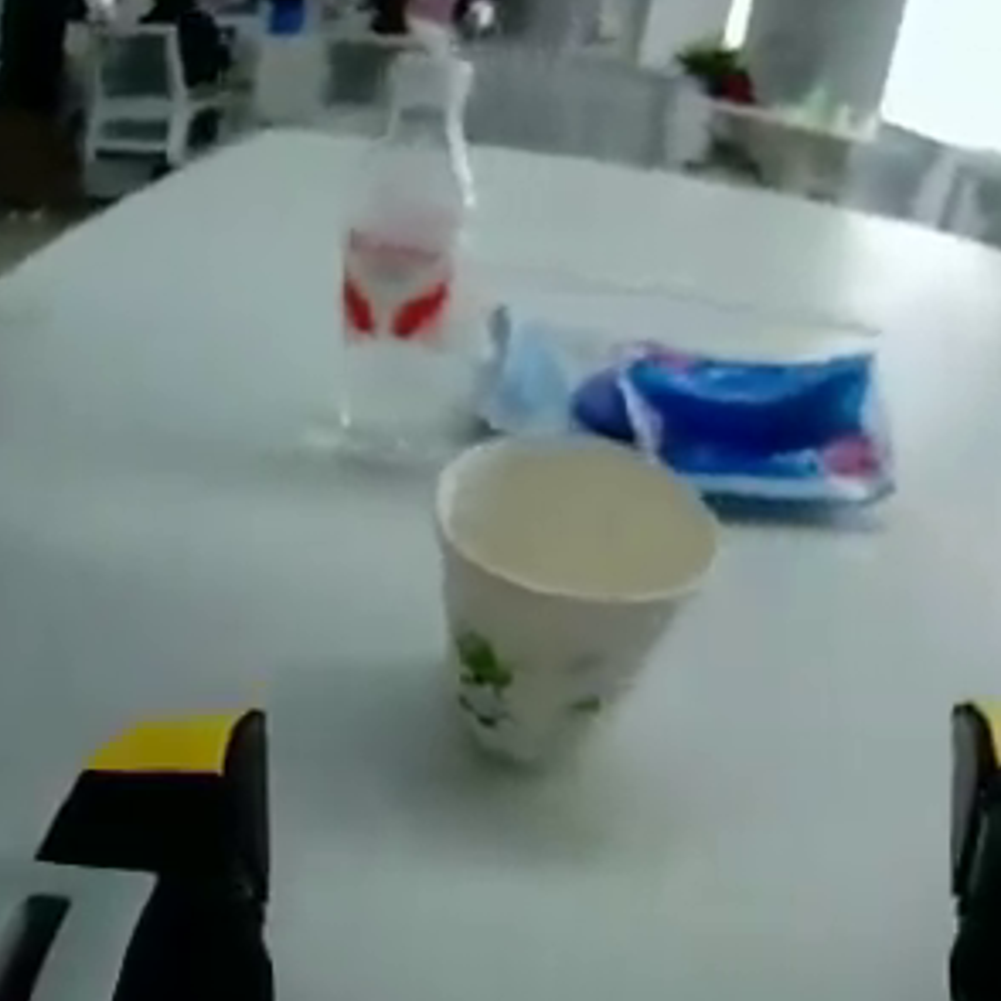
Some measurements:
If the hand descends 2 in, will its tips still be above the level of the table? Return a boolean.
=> true
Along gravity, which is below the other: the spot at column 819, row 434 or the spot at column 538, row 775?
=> the spot at column 538, row 775
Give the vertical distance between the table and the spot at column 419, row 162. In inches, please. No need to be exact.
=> 5 in
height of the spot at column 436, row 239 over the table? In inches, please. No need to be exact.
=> 4 in
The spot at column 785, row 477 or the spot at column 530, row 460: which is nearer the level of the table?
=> the spot at column 785, row 477
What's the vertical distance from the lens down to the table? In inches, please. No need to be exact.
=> 8 in
